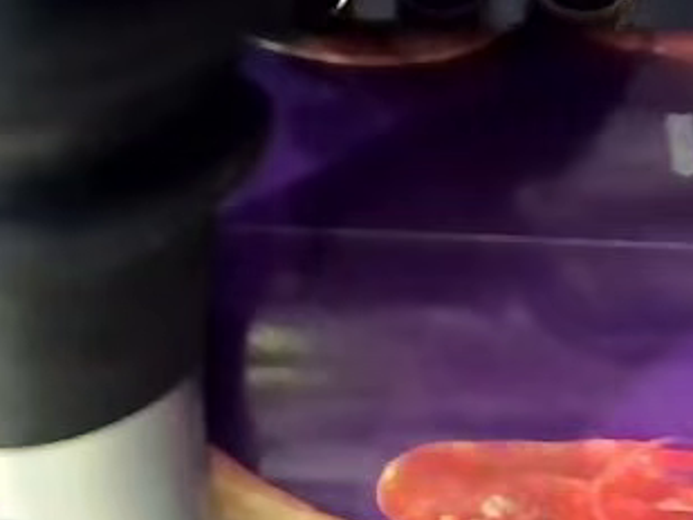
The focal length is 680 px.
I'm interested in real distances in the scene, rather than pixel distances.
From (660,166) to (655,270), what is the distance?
1.3 centimetres

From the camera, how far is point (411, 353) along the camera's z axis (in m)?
0.076

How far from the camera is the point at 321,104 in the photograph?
0.085 m

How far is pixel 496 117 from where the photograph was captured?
8.4cm

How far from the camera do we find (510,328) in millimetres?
75

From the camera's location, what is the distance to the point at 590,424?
7.8 centimetres

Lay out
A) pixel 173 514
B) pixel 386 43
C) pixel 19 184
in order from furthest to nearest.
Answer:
pixel 386 43, pixel 173 514, pixel 19 184

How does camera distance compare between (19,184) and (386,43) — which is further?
(386,43)

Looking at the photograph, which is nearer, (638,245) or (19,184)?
(19,184)

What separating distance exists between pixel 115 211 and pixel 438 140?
0.143ft

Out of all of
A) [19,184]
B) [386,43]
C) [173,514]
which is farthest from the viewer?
[386,43]

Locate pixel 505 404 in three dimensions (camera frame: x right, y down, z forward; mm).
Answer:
(18, 16, 77)

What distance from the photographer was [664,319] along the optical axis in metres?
0.075

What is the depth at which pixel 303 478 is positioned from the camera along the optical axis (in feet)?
0.266

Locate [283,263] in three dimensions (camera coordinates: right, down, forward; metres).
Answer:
(-0.007, 0.000, 0.074)

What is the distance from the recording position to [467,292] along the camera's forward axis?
0.245ft

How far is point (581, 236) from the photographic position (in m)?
0.074

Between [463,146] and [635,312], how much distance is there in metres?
0.027

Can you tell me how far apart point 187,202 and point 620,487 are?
0.061 m

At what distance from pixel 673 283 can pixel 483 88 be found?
33 mm

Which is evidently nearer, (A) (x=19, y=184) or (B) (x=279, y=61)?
(A) (x=19, y=184)

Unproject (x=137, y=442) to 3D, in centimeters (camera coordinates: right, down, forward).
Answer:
(-2.0, 1.8, 6.4)
